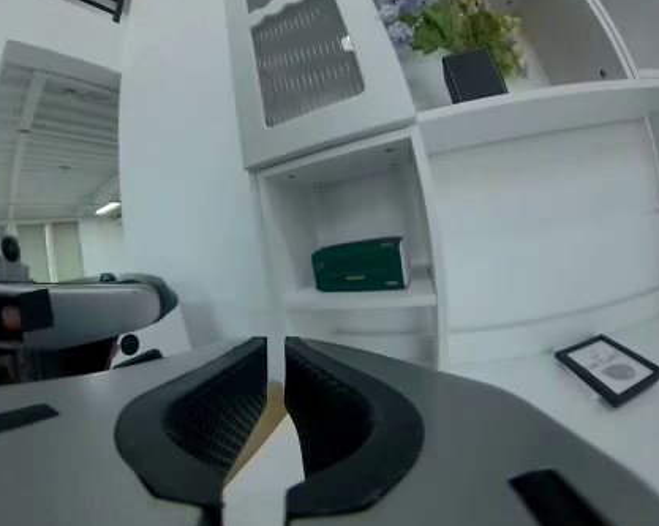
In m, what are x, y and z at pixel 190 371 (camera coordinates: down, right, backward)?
(0.041, -0.047, -0.074)

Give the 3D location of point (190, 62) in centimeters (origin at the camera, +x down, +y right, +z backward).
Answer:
(-81.5, -55.0, -65.2)

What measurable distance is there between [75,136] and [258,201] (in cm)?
297.0

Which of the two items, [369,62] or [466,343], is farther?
[466,343]

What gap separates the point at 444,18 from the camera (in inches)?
9.67

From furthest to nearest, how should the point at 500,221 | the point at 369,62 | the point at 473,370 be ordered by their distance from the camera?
1. the point at 473,370
2. the point at 500,221
3. the point at 369,62

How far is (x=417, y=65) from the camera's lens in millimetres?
459

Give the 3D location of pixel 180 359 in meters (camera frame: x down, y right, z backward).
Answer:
(0.040, -0.056, -0.081)

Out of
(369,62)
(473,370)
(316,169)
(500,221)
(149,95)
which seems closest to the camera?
(369,62)

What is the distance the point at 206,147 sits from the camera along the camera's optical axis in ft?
2.310

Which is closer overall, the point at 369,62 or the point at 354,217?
the point at 369,62

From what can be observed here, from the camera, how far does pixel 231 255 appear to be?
0.749 m

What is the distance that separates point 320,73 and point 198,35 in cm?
86.8

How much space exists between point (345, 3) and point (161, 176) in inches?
37.48

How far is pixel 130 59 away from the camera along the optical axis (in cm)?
79.4

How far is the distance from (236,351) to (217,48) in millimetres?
1039

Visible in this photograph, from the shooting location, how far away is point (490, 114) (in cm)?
28.8

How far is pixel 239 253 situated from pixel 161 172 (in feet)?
1.827

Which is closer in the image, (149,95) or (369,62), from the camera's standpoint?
(369,62)

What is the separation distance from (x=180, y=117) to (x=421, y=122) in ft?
3.042

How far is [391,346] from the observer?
616 mm

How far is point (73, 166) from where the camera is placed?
1.971 m

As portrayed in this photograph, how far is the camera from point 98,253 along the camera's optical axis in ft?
14.540
